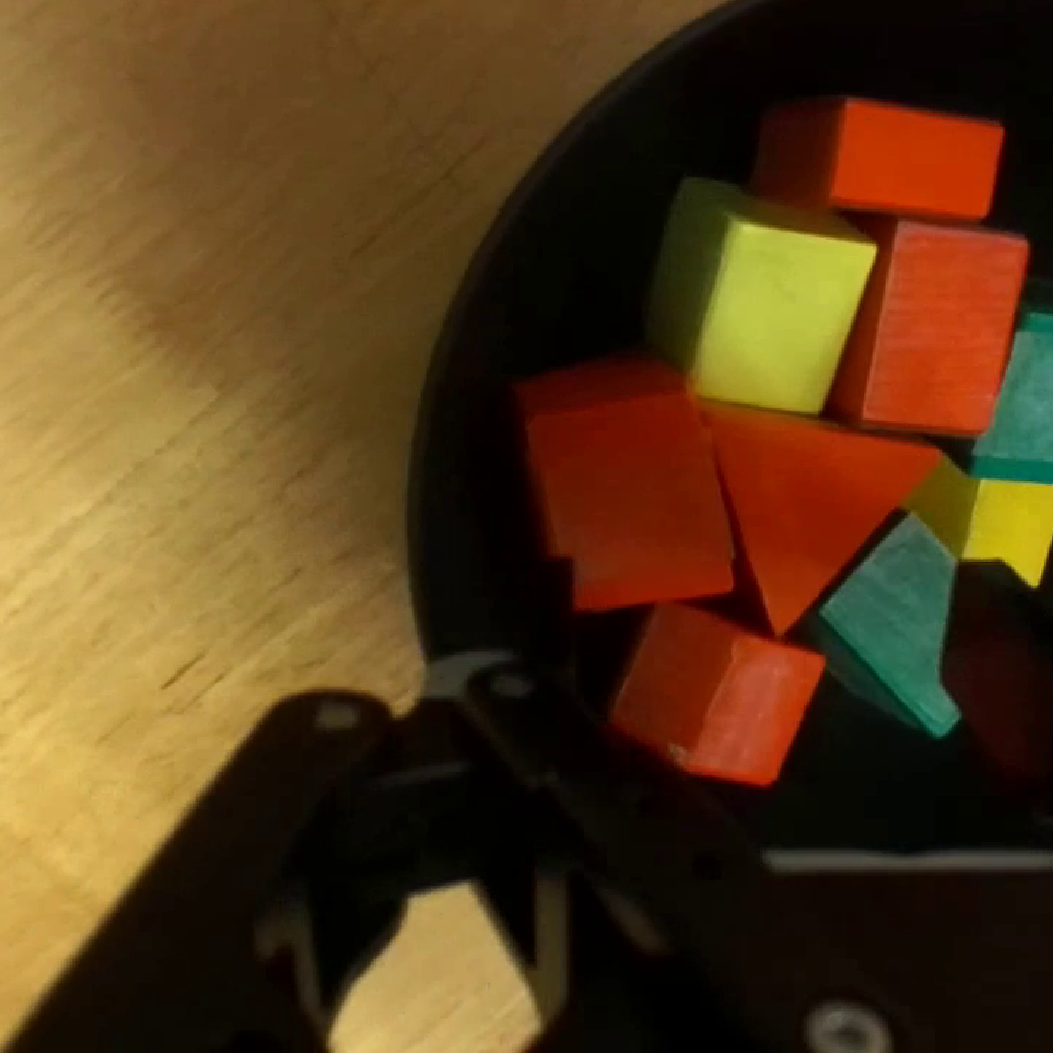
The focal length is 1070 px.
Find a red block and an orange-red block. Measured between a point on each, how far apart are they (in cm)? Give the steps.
Red block: pixel (930, 338), depth ~ 17.8 cm
Orange-red block: pixel (710, 707), depth ~ 18.2 cm
Gap across the image ~ 7.2 cm
Depth gap = 18.2 - 17.8 = 0.4 cm
Straight-line distance = sqrt(gap across the image**2 + depth gap**2) = sqrt(7.2**2 + 0.4**2) = 7.2 cm
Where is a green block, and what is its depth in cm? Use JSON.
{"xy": [762, 265], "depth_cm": 17.2}
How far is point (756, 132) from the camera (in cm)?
19.7
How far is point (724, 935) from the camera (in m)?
0.076
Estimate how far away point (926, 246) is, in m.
0.173
